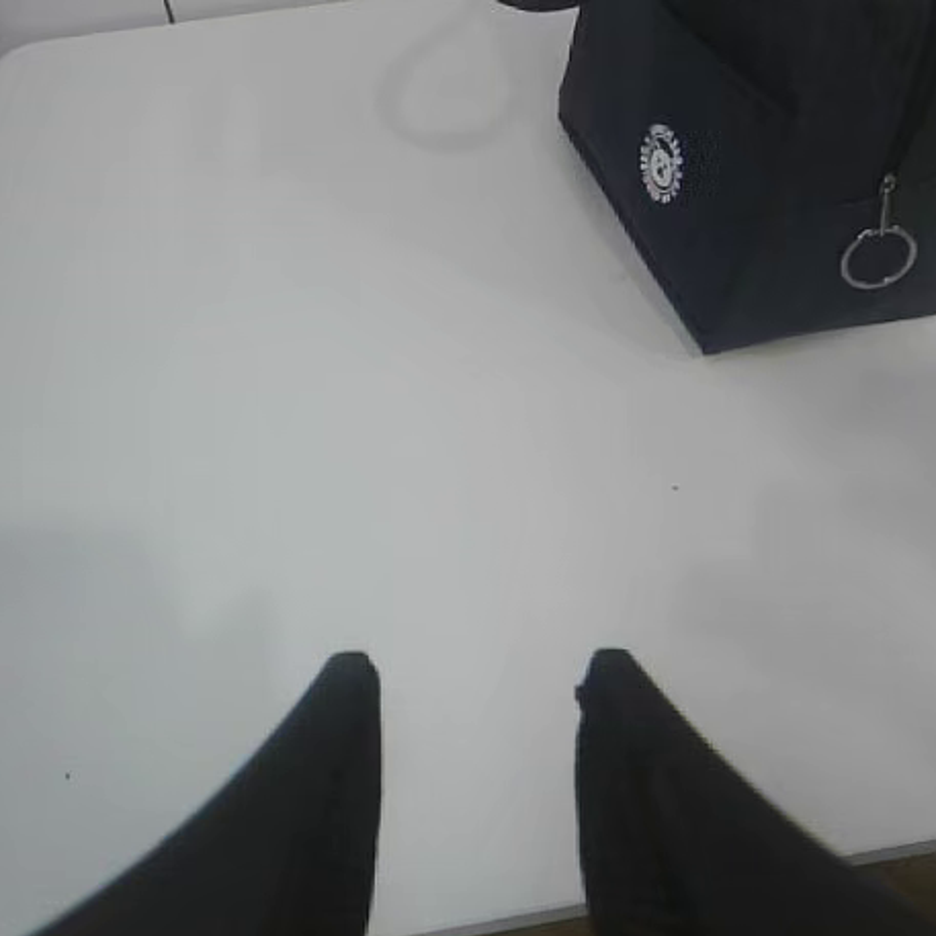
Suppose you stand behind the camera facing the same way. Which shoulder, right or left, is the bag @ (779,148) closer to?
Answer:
Right
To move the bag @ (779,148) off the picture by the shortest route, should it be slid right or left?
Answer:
Right
